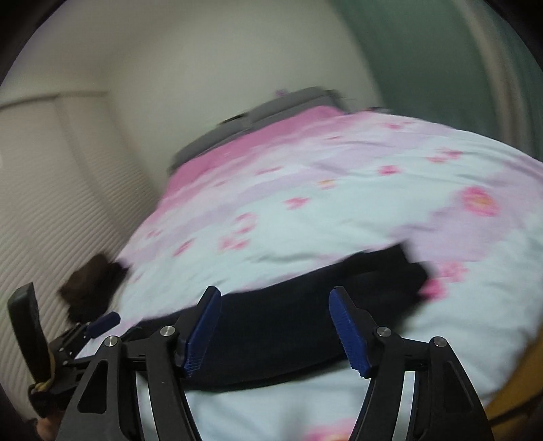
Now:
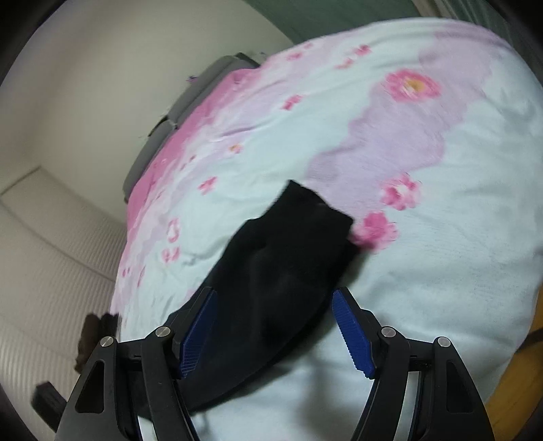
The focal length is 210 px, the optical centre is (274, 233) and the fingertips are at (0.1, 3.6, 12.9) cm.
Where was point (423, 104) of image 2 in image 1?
[483, 219]
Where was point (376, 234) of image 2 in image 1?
[433, 292]
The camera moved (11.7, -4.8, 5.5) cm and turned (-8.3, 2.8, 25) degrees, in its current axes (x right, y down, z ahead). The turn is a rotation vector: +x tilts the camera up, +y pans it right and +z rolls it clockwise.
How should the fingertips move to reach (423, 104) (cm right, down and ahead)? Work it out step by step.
Match in image 1: (483, 219)
Lens distortion: too large to triangulate
Depth ≈ 16.7 cm
Right of the camera ≈ 18.0 cm
Down from the camera ≈ -15.6 cm
Offset = (right, down, depth) - fingertips = (18.0, -15.6, 16.7) - (0.1, 3.6, 12.9) = (17.9, -19.2, 3.8) cm
Between the fingers? no
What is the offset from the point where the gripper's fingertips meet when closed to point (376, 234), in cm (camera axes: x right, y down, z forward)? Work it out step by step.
Match in image 1: (433, 292)
Lens distortion: too large to triangulate
Depth ≈ 16.3 cm
Right of the camera ≈ 8.7 cm
Down from the camera ≈ 0.1 cm
Offset = (right, down, depth) - fingertips = (8.7, 0.1, 16.3) - (0.1, 3.6, 12.9) = (8.6, -3.5, 3.4) cm
Between the fingers? no
